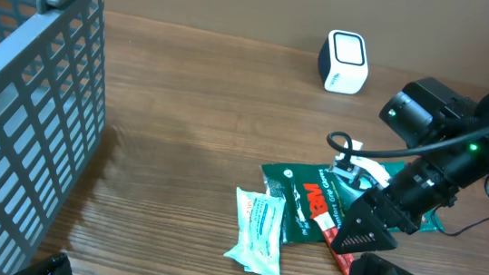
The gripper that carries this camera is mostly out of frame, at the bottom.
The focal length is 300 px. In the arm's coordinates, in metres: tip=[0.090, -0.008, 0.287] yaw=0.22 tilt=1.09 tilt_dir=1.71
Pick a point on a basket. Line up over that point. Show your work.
Basket: at (14, 51)
Where the gripper would land: below the image
Gap right in the image ~ -0.140 m
Gap up in the image ~ 0.158 m
Image right, in the arm's axes = (cos(yaw), sin(yaw)) = (cos(0.22), sin(0.22)) = (0.976, 0.218)
Image up, in the arm's axes = (-sin(yaw), cos(yaw)) = (-0.218, 0.976)
Move = gap right * image right + gap up * image up = -0.140 * (0.976, 0.218) + 0.158 * (-0.218, 0.976) = (-0.171, 0.124) m
New position = tip + move = (0.090, -0.008) + (-0.171, 0.124) = (-0.081, 0.116) m
Distance to move = sqrt((-0.171)**2 + 0.124**2) = 0.211 m
Already lined up (within 0.02 m)? 0.211 >= 0.02, so no
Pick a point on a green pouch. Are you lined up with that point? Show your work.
Green pouch: at (304, 182)
Where the gripper would land: below the image
Gap right in the image ~ 0.197 m
Gap up in the image ~ 0.235 m
Image right, in the arm's axes = (cos(yaw), sin(yaw)) = (cos(0.22), sin(0.22)) = (0.976, 0.218)
Image up, in the arm's axes = (-sin(yaw), cos(yaw)) = (-0.218, 0.976)
Move = gap right * image right + gap up * image up = 0.197 * (0.976, 0.218) + 0.235 * (-0.218, 0.976) = (0.141, 0.272) m
New position = tip + move = (0.090, -0.008) + (0.141, 0.272) = (0.231, 0.264) m
Distance to move = sqrt(0.141**2 + 0.272**2) = 0.306 m
Lined up (within 0.02 m)? 0.306 >= 0.02, so no
